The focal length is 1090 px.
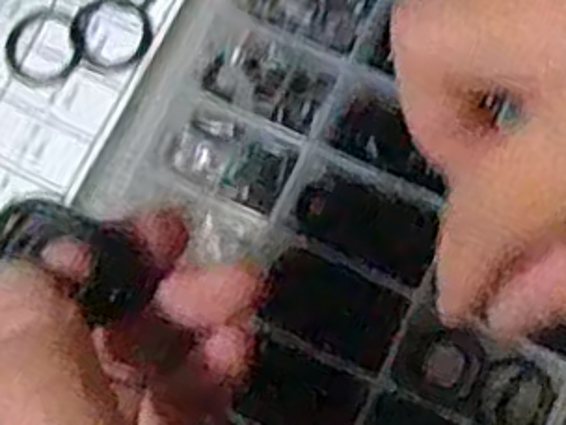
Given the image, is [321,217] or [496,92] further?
[321,217]

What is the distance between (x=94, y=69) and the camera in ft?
1.07

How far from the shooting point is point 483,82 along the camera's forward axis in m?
0.21

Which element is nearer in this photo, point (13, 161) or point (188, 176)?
point (188, 176)

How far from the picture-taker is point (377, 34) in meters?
0.29

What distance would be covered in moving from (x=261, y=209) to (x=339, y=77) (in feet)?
0.13

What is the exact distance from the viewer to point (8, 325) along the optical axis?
0.604ft

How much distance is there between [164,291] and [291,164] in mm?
90

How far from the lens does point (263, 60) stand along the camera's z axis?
0.29m

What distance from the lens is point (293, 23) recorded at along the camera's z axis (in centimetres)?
28.8

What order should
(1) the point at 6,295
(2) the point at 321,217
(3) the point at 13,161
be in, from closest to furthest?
(1) the point at 6,295
(2) the point at 321,217
(3) the point at 13,161

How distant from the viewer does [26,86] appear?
1.087 feet

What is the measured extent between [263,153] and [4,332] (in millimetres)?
116

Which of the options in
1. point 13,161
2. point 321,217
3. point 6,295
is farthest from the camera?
point 13,161

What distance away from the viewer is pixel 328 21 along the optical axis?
0.29 m

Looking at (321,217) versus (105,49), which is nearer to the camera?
(321,217)

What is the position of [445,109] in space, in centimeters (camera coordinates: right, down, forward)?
(3.3, -2.1, 21.6)

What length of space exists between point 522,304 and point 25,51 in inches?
7.11

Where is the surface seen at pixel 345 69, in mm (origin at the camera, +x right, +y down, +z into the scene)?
(16, -37, 285)

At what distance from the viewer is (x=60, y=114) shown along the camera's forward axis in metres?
0.33

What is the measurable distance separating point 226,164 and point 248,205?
0.042 ft

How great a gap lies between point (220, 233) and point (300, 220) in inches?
0.82

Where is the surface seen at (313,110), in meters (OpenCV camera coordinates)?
(0.008, -0.027, 0.286)
